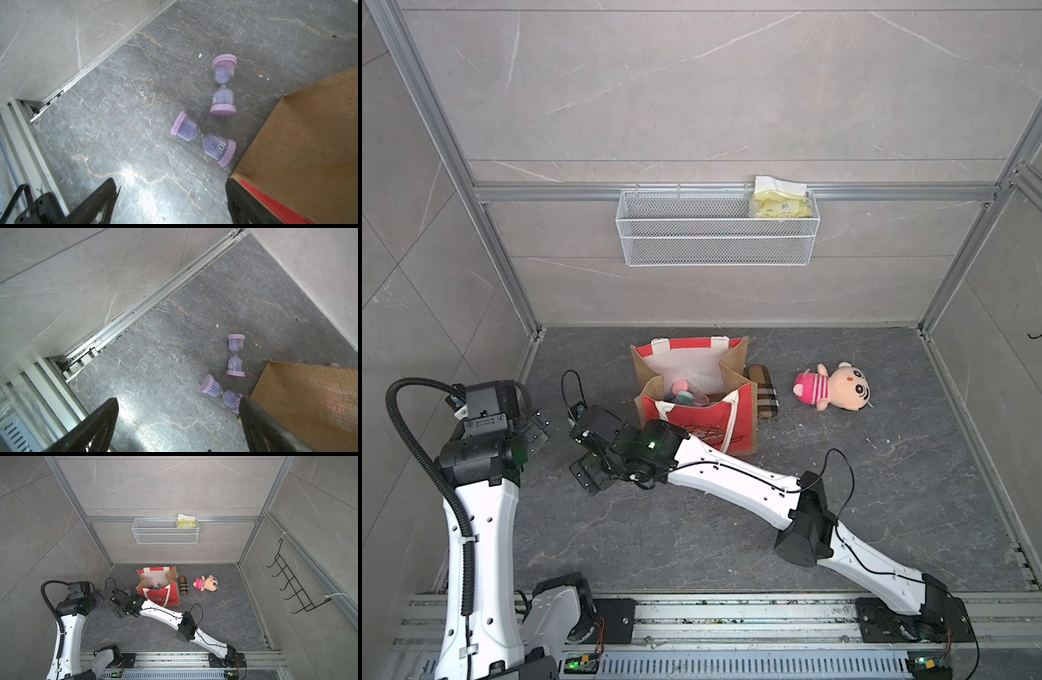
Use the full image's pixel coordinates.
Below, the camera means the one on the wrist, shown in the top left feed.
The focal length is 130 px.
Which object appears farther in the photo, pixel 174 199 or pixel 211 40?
pixel 211 40

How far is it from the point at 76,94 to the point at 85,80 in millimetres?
36

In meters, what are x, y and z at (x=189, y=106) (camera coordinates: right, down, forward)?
(0.032, -0.011, 0.254)

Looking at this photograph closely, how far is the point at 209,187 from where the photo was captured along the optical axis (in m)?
0.22

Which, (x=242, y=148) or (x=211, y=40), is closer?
(x=242, y=148)

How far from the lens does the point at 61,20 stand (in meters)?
0.25

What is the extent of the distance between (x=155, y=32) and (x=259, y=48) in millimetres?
234

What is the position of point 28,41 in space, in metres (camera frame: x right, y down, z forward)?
(-0.282, -0.128, 0.243)

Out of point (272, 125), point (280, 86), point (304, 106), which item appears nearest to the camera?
point (304, 106)

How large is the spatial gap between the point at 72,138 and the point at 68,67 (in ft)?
0.61

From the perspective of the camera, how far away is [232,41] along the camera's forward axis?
0.28 m

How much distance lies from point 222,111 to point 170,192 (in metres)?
0.16

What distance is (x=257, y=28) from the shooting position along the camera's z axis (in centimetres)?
28.0

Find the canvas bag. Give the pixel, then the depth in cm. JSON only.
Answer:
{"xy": [309, 135], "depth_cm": 16.9}

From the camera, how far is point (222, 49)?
0.907ft

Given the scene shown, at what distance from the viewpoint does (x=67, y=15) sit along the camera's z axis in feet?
0.83

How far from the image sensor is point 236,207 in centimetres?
8.0

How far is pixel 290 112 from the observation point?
0.681 feet
